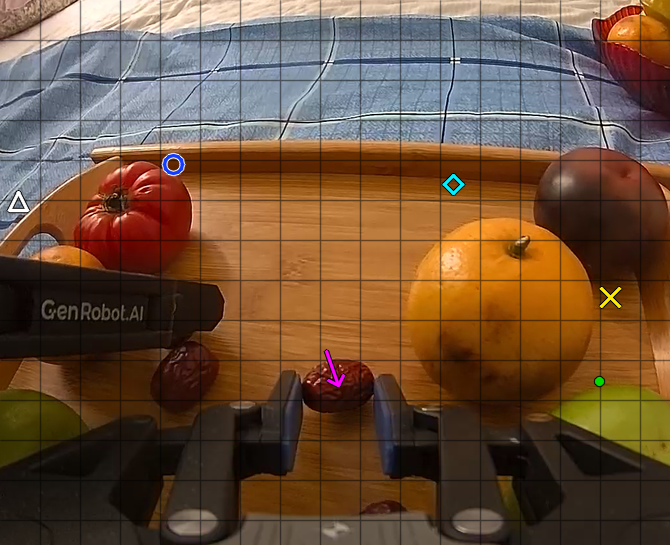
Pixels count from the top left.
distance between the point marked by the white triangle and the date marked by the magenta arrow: 311 mm.
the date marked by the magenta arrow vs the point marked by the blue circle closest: The date marked by the magenta arrow.
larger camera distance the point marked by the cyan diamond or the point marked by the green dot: The point marked by the cyan diamond.
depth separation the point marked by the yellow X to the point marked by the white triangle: 127 mm.
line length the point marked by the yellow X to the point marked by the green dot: 45 mm.
